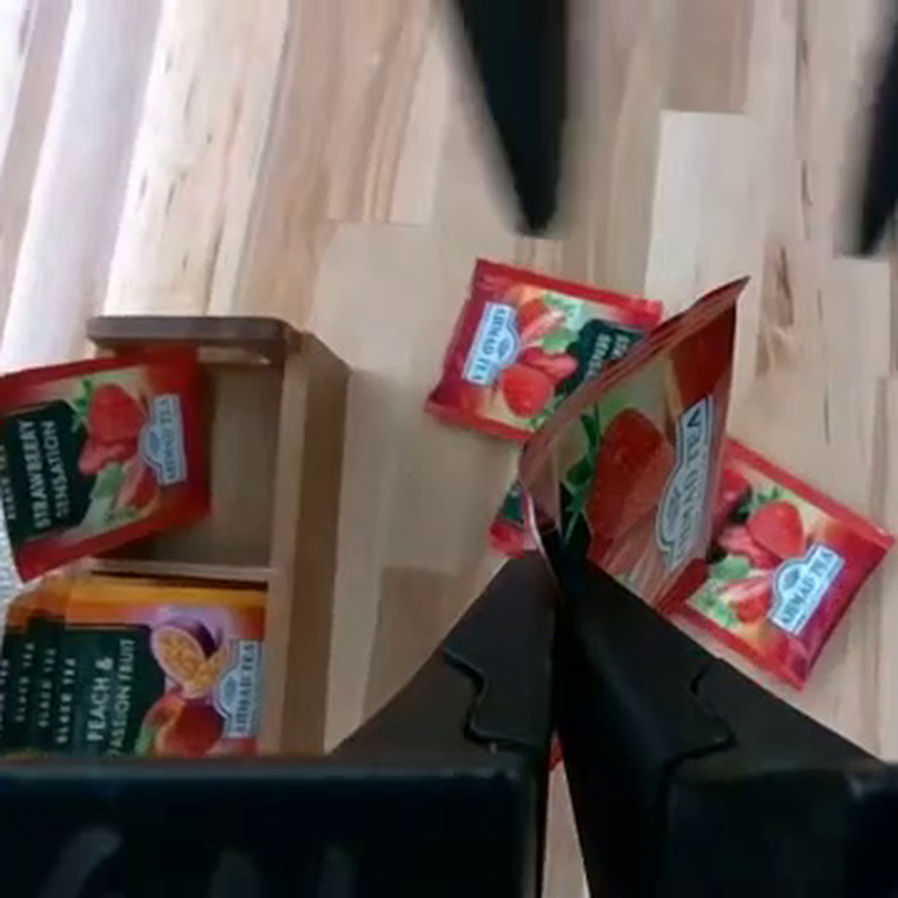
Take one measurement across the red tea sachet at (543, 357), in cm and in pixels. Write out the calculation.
True size: about 6.4 cm
Edges: (518, 439), (567, 282)
Size in pixels = sqrt((567 - 518)^2 + (439 - 282)^2) = 164 px
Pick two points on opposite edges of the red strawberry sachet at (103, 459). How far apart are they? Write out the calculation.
True size: about 6.3 cm
Edges: (87, 362), (118, 544)
Size in pixels = sqrt((118 - 87)^2 + (544 - 362)^2) = 185 px
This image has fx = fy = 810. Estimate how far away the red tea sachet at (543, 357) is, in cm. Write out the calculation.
Distance = focal length * true size / size in pixels = 810 * 6.4 / 164 = 31.6 cm
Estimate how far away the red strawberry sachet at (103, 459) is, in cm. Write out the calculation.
Distance = focal length * true size / size in pixels = 810 * 6.3 / 185 = 27.6 cm
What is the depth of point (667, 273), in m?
0.313
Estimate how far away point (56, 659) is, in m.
0.243
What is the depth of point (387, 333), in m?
0.322
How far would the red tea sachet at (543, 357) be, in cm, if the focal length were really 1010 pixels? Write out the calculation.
Distance = focal length * true size / size in pixels = 1010 * 6.4 / 164 = 39.4 cm
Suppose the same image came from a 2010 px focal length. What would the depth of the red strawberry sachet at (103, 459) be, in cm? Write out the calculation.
Distance = focal length * true size / size in pixels = 2010 * 6.3 / 185 = 68.4 cm
